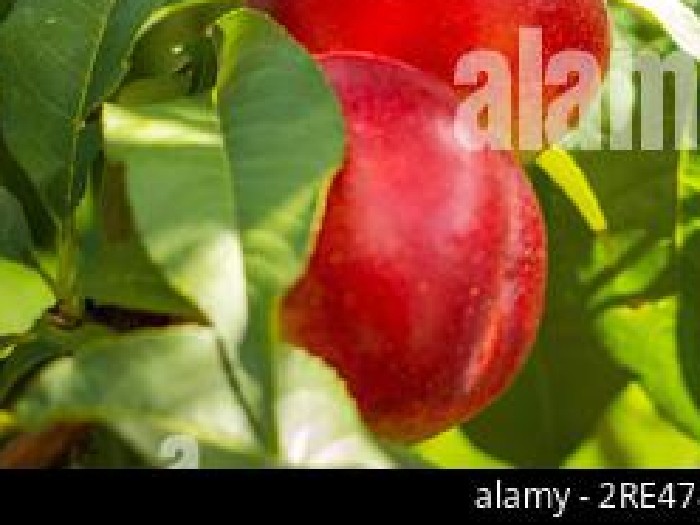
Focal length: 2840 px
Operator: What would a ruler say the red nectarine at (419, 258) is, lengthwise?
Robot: About 0.059 m, I think.
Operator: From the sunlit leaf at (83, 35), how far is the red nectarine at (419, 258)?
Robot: Roughly 0.090 m.
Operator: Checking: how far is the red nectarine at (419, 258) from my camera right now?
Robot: 0.448 m from the camera.
